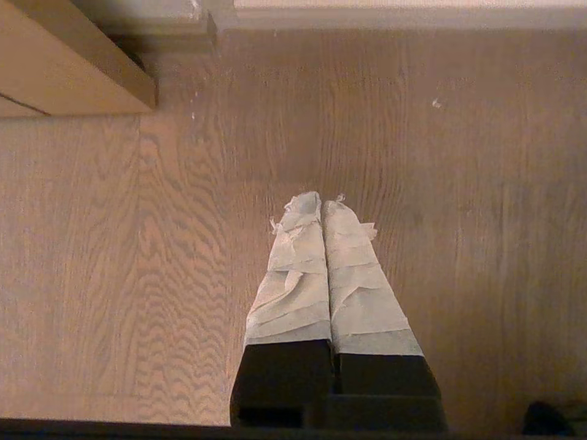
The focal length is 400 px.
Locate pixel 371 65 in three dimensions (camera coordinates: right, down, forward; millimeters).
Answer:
(111, -219, 570)

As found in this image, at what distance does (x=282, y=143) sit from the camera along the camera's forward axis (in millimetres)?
570

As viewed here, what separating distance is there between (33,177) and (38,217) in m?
0.06

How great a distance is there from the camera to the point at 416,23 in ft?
1.84

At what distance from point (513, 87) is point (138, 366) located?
0.67 m

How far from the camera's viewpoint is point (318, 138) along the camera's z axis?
1.870 ft

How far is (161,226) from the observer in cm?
57.1

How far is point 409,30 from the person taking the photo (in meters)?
0.57

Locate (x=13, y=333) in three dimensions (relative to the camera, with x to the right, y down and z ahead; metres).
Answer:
(-0.421, 0.171, 0.575)

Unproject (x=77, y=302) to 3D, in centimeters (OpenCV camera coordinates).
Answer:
(-32.0, 12.3, 57.3)

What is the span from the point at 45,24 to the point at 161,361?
1.472 feet

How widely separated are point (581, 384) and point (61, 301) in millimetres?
760

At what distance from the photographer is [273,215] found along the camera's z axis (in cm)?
56.7

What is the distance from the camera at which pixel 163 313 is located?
22.49 inches

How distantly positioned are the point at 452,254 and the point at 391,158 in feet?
0.53

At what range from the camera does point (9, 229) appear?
1.880 feet

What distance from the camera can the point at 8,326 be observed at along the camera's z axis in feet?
1.89

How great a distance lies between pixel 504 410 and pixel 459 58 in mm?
504
